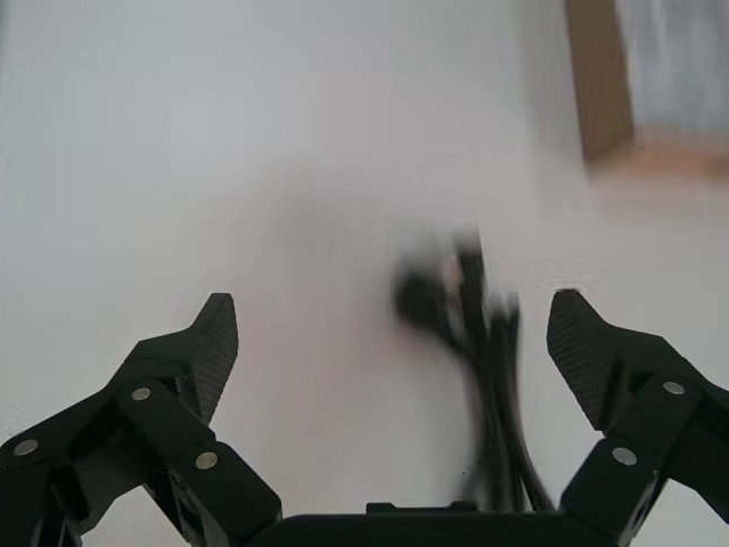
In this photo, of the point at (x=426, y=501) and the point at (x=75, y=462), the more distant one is the point at (x=426, y=501).
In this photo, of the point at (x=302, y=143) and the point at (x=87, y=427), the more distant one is the point at (x=302, y=143).
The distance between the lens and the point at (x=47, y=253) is 0.26 m.
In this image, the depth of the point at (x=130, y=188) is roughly 0.28 m.
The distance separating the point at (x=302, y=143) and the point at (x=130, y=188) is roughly 0.10 m.
